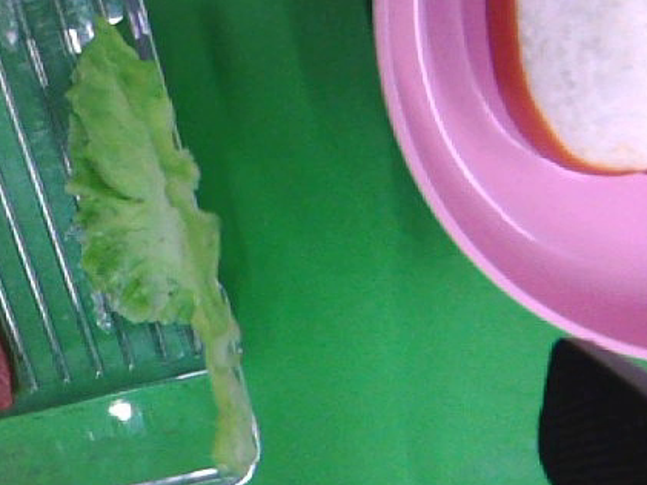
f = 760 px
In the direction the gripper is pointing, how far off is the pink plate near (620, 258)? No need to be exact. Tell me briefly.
Approx. 10 cm.
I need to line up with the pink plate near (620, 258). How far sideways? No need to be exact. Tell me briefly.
12 cm right, roughly.
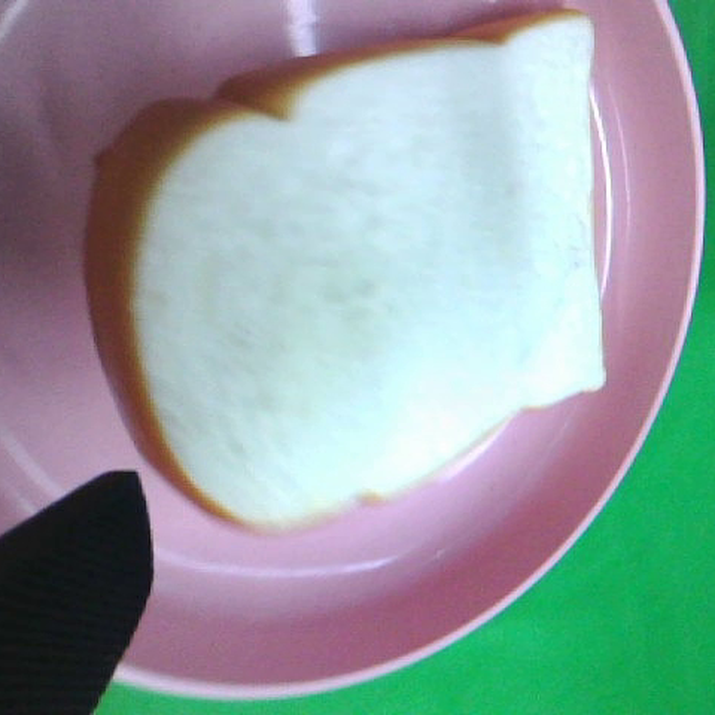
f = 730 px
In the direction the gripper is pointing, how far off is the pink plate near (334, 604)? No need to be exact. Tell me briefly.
Approx. 6 cm.
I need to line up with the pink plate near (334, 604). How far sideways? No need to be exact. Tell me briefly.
3 cm left, roughly.
